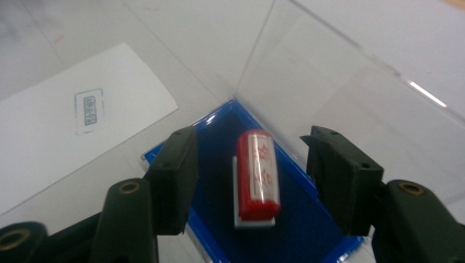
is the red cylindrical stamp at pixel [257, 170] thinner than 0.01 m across no
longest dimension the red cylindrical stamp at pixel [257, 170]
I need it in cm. In the real world, the longest dimension of the red cylindrical stamp at pixel [257, 170] is about 5.4 cm.
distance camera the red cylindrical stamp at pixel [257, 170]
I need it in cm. Relative to the camera, the red cylindrical stamp at pixel [257, 170] sits at a depth of 13.7 cm.
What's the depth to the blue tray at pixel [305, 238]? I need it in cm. The camera sees the blue tray at pixel [305, 238] at a depth of 14.7 cm.
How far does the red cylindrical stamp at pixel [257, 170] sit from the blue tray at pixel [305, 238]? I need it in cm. The segment joining the blue tray at pixel [305, 238] and the red cylindrical stamp at pixel [257, 170] has a length of 5.5 cm.
